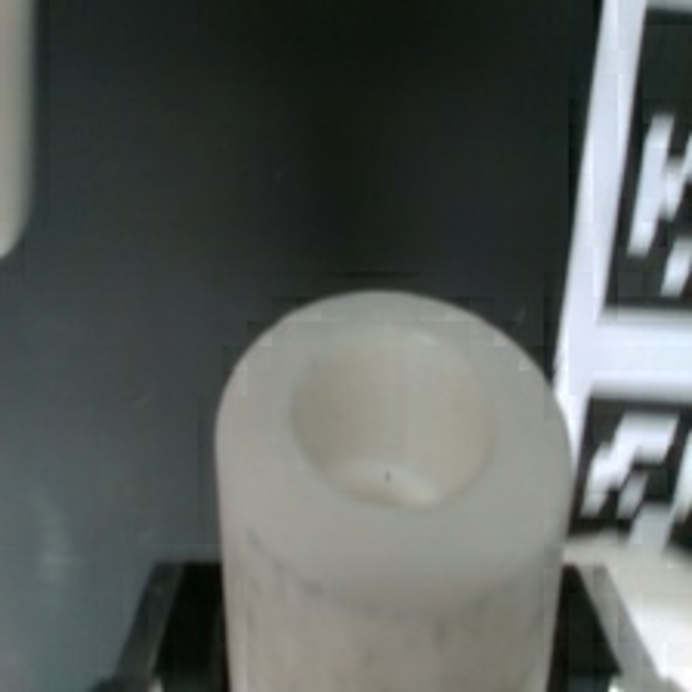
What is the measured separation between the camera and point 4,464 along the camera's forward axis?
0.514ft

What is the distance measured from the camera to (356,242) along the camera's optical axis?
0.144 meters

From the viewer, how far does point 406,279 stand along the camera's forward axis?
147 mm

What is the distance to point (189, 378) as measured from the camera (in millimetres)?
152

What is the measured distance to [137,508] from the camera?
0.529 feet

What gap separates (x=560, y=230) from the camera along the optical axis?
14.4cm

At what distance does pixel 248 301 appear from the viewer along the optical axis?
0.147 meters

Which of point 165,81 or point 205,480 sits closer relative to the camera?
point 165,81

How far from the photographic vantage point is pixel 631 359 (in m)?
0.154

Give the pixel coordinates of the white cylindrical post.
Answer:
(387, 464)

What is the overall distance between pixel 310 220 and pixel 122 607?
0.335ft

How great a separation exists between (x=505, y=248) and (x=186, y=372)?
0.325ft

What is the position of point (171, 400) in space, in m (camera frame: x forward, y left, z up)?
(0.153, 0.056, -0.011)

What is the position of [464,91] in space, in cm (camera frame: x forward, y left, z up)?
(13.6, -3.2, 3.9)

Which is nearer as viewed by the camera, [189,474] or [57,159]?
[57,159]

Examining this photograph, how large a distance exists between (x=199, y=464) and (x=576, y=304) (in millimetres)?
122

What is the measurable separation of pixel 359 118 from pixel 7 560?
0.474 feet
